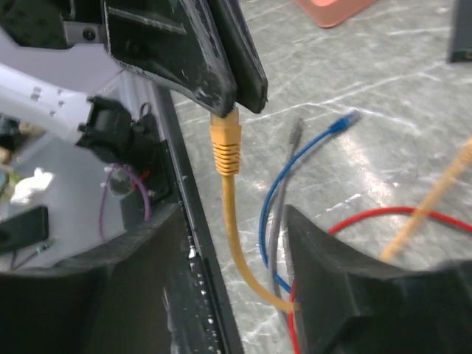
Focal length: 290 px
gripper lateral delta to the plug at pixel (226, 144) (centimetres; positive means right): -0.1
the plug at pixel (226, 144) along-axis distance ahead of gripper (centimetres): 0.8
